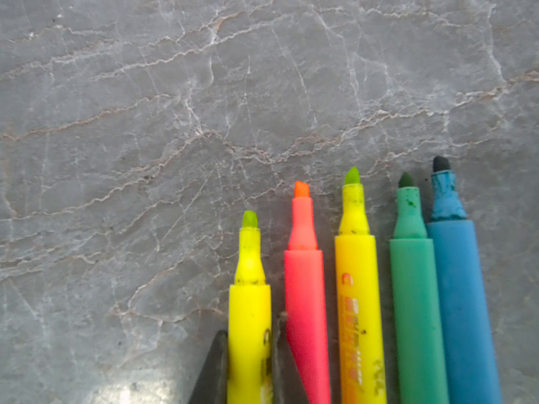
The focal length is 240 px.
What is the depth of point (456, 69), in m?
0.116
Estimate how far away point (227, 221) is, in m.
0.106
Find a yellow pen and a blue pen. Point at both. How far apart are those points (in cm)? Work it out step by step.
Yellow pen: pixel (250, 386), depth ≈ 8.0 cm
Blue pen: pixel (470, 360), depth ≈ 8.6 cm
Difference across the image ≈ 7.7 cm
Depth difference = 8.6 − 8.0 = 0.6 cm
Total distance = √(difference across the image² + depth difference²) = √(7.7² + 0.6²) = 7.7 cm
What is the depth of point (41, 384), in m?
0.097
